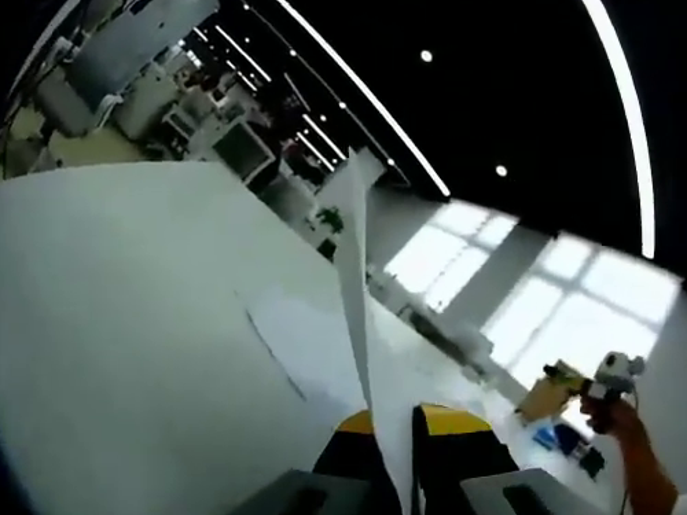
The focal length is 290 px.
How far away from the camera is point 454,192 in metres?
4.888

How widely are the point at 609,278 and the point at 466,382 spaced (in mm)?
2384

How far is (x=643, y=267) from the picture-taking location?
1.695 meters

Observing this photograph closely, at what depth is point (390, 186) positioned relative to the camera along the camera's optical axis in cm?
688.0

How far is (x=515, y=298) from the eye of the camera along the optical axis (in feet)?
9.099

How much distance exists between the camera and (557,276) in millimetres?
2507

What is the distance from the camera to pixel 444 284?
3753mm

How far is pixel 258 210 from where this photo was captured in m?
0.787

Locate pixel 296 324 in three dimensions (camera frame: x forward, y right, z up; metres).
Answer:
(0.313, -0.054, -0.073)

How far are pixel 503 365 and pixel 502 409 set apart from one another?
176.8 centimetres

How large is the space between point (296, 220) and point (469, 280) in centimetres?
229.9

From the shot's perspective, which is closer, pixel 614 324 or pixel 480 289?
pixel 614 324

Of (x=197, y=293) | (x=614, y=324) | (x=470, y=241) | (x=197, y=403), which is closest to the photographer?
(x=197, y=403)

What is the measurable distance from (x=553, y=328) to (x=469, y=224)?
2266mm

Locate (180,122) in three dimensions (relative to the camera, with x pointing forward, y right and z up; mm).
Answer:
(2637, -1922, 1478)

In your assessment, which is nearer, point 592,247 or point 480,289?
point 592,247

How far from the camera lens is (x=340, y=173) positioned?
19.038 feet

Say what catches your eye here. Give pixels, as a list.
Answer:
- pale worktop [107, 352]
